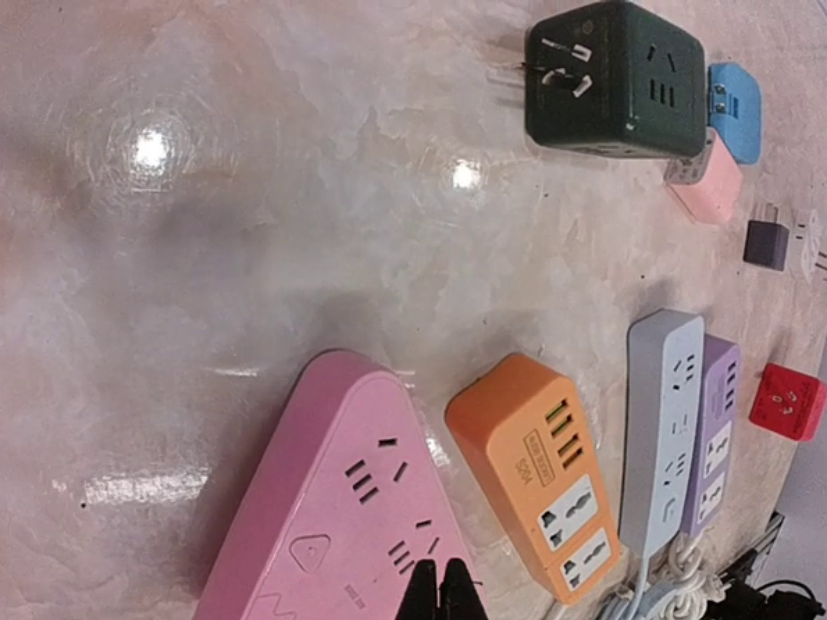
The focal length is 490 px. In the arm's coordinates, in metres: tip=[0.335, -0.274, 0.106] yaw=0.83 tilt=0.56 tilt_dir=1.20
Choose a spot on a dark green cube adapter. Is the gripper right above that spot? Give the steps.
Dark green cube adapter: pixel (615, 75)
Where the gripper would land: (333, 454)
Gap right in the image ≈ 0.102 m
Gap up in the image ≈ 0.121 m
Image right, in the arm's axes = (cos(yaw), sin(yaw)) = (cos(0.83), sin(0.83)) = (0.675, 0.738)
Image up, in the arm's axes = (-sin(yaw), cos(yaw)) = (-0.738, 0.675)
Move = gap right · image right + gap up · image up = 0.102 · (0.675, 0.738) + 0.121 · (-0.738, 0.675) = (-0.020, 0.157) m
New position = tip + move = (0.335, -0.274) + (-0.020, 0.157) = (0.315, -0.117) m
Distance to move = √((-0.020)² + 0.157²) = 0.158 m
Lined up (within 0.02 m)? 0.158 ≥ 0.02, so no
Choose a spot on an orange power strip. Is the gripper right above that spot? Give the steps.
Orange power strip: pixel (519, 427)
Where the gripper would land: (333, 454)
Gap right in the image ≈ 0.077 m
Gap up in the image ≈ -0.012 m (measured parallel to the ground, though from here the point appears above the landing spot)
Image right, in the arm's axes = (cos(yaw), sin(yaw)) = (cos(0.83), sin(0.83)) = (0.675, 0.738)
Image up, in the arm's axes = (-sin(yaw), cos(yaw)) = (-0.738, 0.675)
Move = gap right · image right + gap up · image up = 0.077 · (0.675, 0.738) + (-0.012) · (-0.738, 0.675) = (0.061, 0.049) m
New position = tip + move = (0.335, -0.274) + (0.061, 0.049) = (0.396, -0.225) m
Distance to move = √(0.061² + 0.049²) = 0.078 m
Lined up (within 0.02 m)? 0.078 ≥ 0.02, so no
